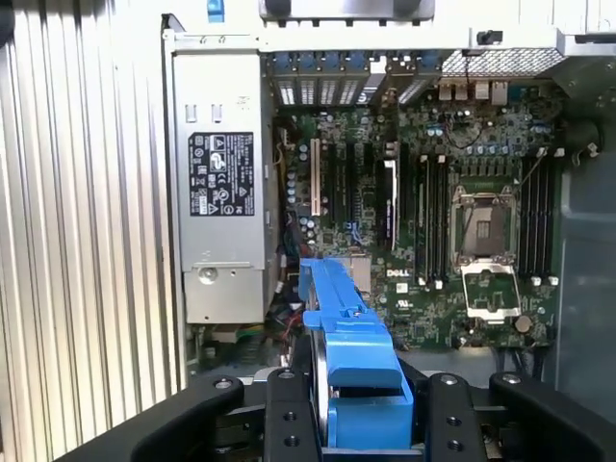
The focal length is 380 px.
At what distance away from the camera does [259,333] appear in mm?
390

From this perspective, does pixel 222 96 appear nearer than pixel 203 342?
Yes

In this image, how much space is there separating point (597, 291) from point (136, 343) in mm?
534

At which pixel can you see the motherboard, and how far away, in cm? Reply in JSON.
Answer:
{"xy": [433, 230], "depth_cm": 43.7}

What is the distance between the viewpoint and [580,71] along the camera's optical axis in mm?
338

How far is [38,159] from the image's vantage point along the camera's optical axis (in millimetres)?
458

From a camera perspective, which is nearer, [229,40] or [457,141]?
[229,40]

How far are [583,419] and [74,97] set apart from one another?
0.542 m

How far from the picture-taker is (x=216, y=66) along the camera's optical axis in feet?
0.924

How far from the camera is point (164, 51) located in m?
0.279

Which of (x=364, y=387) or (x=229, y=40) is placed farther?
(x=229, y=40)

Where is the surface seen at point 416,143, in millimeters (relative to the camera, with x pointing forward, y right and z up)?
(430, 122, 102)

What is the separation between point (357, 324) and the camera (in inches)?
4.53

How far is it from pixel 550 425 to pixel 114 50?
0.528m

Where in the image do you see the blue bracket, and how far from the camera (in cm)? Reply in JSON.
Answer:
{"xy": [352, 356], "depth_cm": 10.0}

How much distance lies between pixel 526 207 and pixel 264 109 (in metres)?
0.327

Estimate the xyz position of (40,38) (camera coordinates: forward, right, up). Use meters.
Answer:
(0.442, -0.318, 0.231)

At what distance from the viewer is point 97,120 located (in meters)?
0.451

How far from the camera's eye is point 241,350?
0.361m
